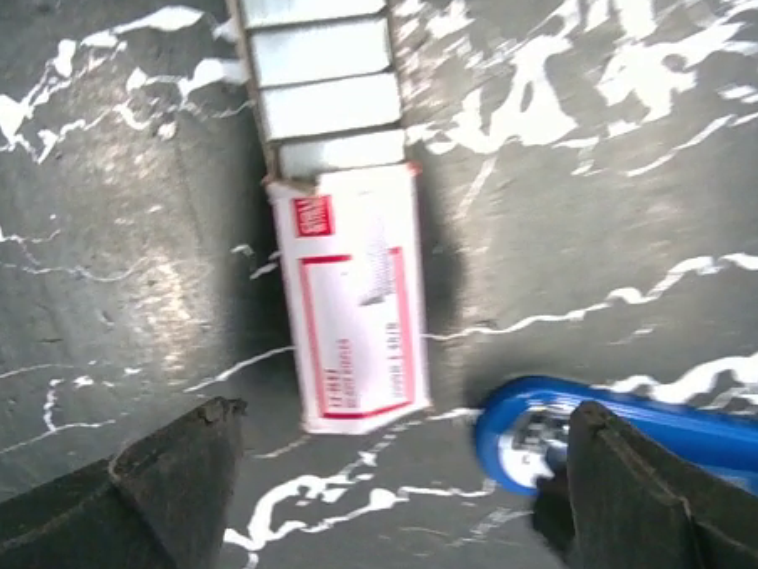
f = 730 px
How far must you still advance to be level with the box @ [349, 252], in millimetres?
47

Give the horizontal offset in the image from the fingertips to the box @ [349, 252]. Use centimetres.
1.3 left

